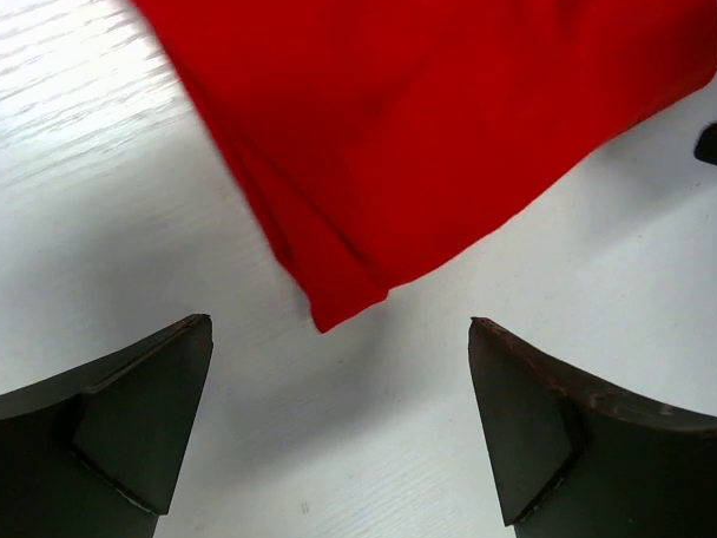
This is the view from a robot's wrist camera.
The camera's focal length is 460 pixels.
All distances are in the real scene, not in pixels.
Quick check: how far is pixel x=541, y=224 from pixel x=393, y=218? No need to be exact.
approx. 85 millimetres
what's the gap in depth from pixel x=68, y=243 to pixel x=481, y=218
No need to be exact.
approx. 43 millimetres
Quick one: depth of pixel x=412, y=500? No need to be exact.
approx. 242 millimetres
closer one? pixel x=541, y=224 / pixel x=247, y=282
pixel x=247, y=282
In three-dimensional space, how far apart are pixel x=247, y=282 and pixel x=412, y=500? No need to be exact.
approx. 152 millimetres
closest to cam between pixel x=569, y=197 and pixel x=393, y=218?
pixel x=393, y=218
